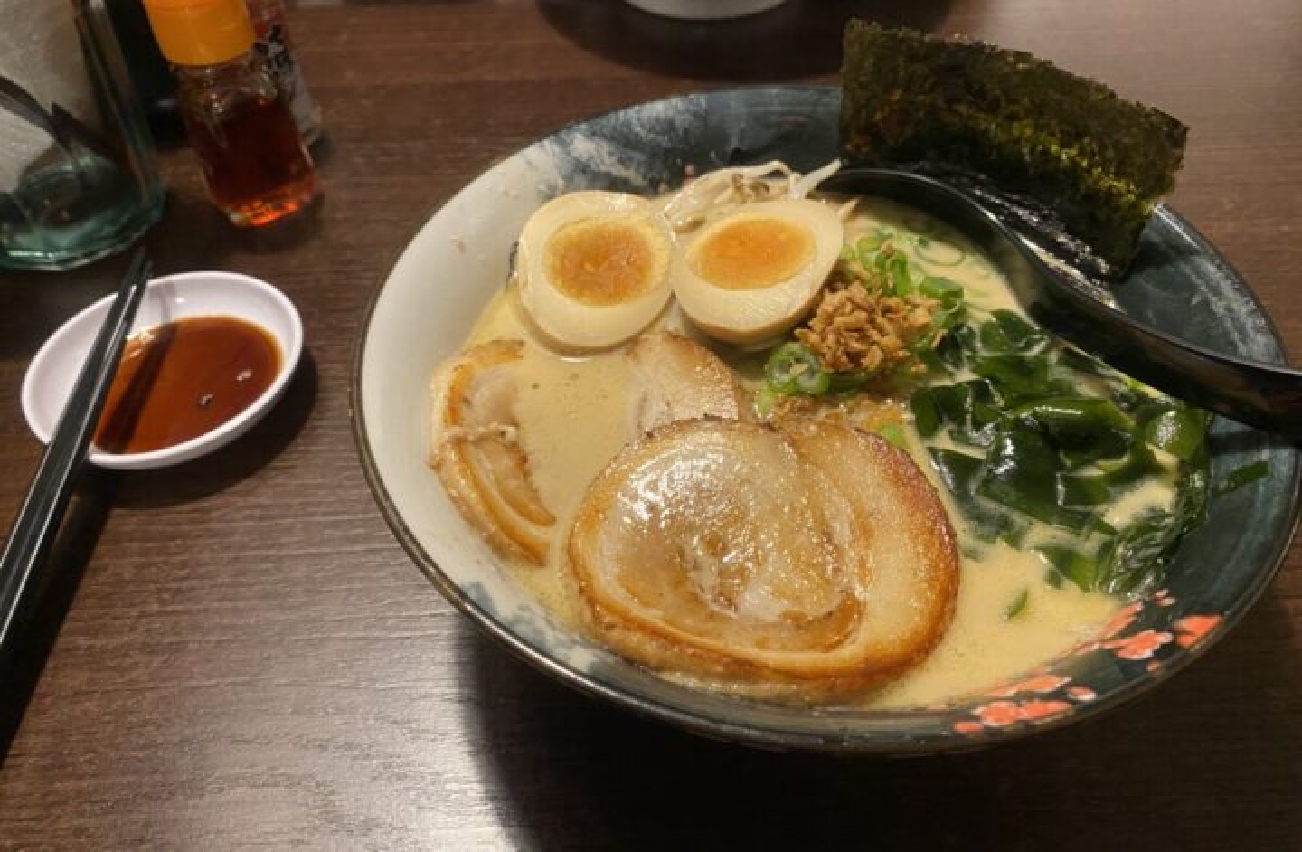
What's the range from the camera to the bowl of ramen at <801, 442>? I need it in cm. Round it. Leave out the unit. 31
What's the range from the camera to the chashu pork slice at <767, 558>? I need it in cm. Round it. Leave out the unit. 29
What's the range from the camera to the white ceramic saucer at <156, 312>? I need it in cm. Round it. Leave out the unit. 43
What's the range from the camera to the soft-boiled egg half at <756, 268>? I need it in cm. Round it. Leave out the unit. 36
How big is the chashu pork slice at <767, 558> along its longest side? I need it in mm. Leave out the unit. 86
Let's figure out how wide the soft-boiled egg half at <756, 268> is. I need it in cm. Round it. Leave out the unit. 4
